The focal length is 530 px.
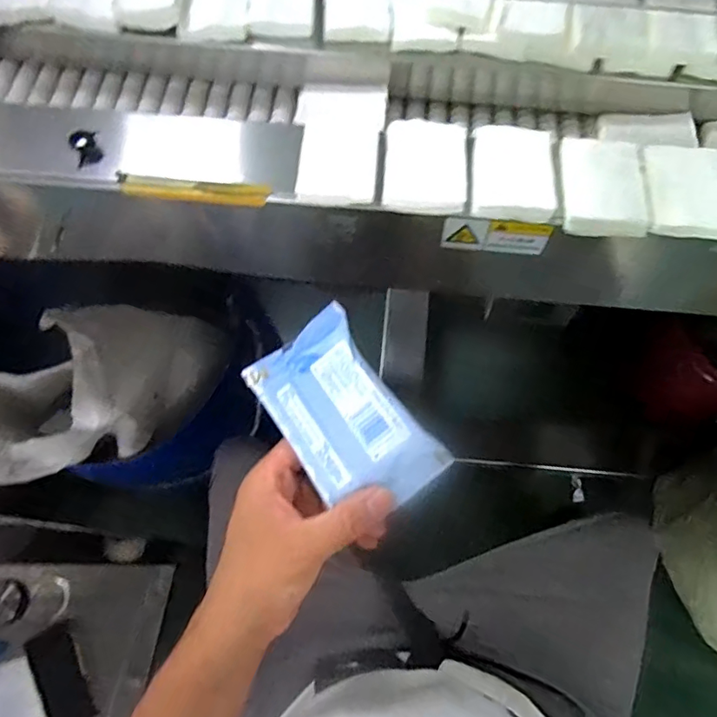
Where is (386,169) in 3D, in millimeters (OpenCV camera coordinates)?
(27, -180, 497)

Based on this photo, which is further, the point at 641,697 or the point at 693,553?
the point at 641,697

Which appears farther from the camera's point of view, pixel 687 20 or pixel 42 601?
pixel 42 601

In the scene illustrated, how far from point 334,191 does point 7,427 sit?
796 millimetres

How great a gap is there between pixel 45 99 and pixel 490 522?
1.275 meters

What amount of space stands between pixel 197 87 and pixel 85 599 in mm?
814

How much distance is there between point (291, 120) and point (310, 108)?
0.034m

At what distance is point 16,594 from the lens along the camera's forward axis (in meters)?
0.792

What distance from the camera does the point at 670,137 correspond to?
22.59 inches

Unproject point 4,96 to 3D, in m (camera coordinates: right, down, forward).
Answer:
(-0.431, -0.321, 0.656)

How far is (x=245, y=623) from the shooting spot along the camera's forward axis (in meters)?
0.328

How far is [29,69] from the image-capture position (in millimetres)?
664

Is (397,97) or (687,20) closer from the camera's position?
(687,20)

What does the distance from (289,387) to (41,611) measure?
0.836m

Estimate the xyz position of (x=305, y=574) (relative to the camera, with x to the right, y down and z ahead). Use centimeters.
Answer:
(-3.2, 13.2, 33.0)

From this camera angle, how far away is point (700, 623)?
0.998 meters

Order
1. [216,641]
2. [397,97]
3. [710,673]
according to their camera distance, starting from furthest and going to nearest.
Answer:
[710,673], [397,97], [216,641]

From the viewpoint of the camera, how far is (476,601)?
60.0 centimetres

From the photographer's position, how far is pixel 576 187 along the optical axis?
1.601ft

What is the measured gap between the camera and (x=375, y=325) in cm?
124.4

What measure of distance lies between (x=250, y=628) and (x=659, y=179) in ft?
1.673

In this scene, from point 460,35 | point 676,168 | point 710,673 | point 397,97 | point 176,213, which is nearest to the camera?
point 676,168

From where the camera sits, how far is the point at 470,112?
24.64 inches
